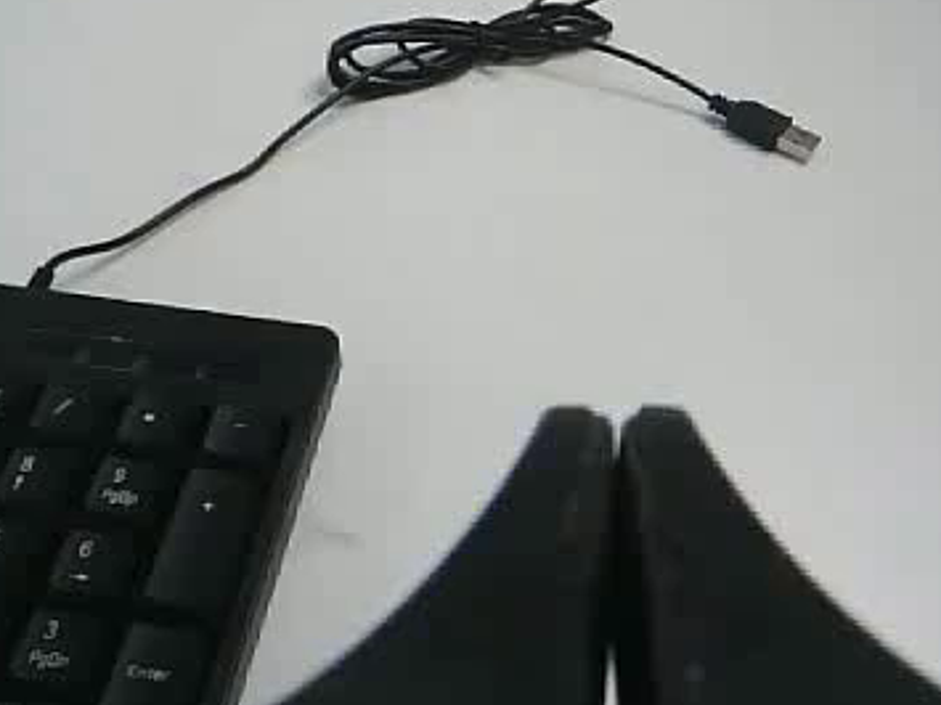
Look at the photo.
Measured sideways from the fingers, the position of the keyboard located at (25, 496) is 119 mm to the left.
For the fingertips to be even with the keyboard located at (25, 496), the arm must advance 135 mm.
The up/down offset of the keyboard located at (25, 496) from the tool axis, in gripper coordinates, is 79 mm down.
